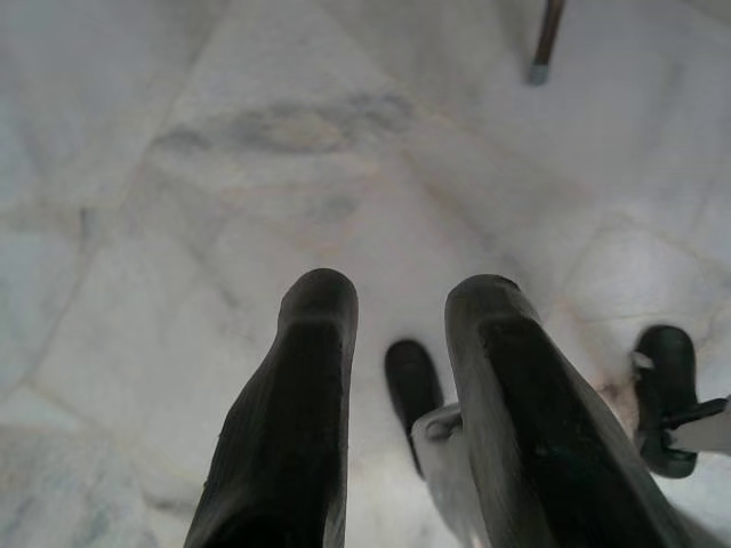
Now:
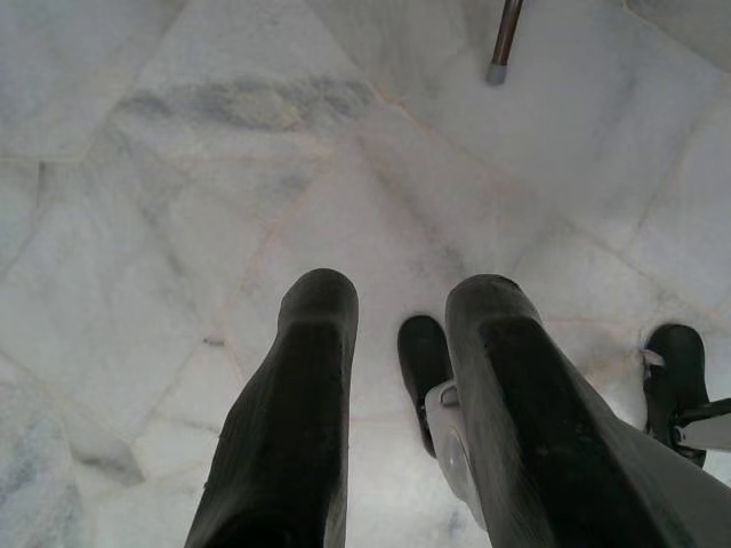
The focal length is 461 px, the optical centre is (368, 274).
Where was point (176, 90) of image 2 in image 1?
[211, 121]
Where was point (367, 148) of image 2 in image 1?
[413, 162]
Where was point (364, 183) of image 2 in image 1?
[414, 197]
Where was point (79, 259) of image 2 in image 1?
[130, 302]
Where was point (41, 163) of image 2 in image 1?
[82, 209]
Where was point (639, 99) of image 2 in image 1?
[685, 85]
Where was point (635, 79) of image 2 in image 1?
[680, 64]
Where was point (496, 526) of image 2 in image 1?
on the gripper
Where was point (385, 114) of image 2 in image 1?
[428, 125]
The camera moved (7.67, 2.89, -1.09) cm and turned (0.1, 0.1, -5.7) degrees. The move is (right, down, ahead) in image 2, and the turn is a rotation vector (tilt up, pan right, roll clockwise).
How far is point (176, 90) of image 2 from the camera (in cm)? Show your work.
Match in image 1: (211, 121)
Lens distortion: small
Corrected for the turn = (211, 121) rotated by (-0.1, -0.1, 5.7) degrees = (226, 107)
Shift in x = 226 - 176 = 50 px
Pixels from centre = 226 - 368 = -142 px
Depth = (focal length * move right - pixels from centre * move ahead) / shift = (461 * 7.67 - (-142) * (-1.09)) / 50 = (3535.87 - 154.78) / 50 = 3381.09 / 50 = 67.6 cm
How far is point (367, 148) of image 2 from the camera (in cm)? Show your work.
Match in image 1: (413, 162)
Lens distortion: small
Corrected for the turn = (413, 162) rotated by (-0.1, -0.1, 5.7) degrees = (423, 168)
Shift in x = 423 - 367 = 56 px
Pixels from centre = 423 - 368 = 55 px
Depth = (focal length * move right - pixels from centre * move ahead) / shift = (461 * 7.67 - 55 * (-1.09)) / 56 = (3535.87 - (-59.95)) / 56 = 3595.82 / 56 = 64.2 cm
